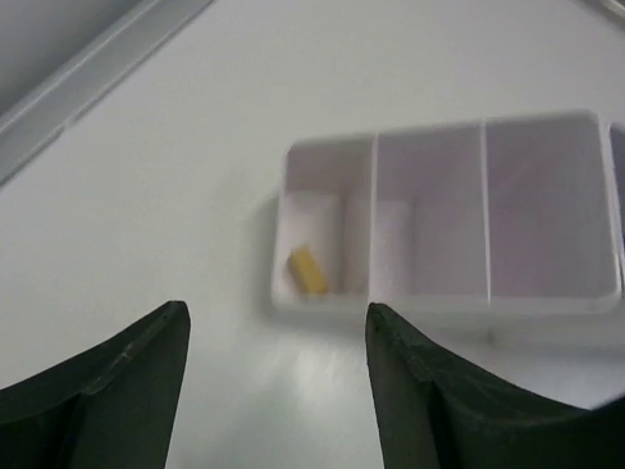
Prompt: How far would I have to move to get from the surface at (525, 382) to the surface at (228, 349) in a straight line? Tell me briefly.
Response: Estimated: 7.5 inches.

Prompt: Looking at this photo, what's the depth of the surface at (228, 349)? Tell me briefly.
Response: Looks like 12.0 inches.

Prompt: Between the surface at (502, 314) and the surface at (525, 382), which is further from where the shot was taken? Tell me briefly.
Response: The surface at (525, 382), I'd say.

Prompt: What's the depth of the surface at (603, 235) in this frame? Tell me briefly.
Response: The camera is 8.2 inches from the surface at (603, 235).

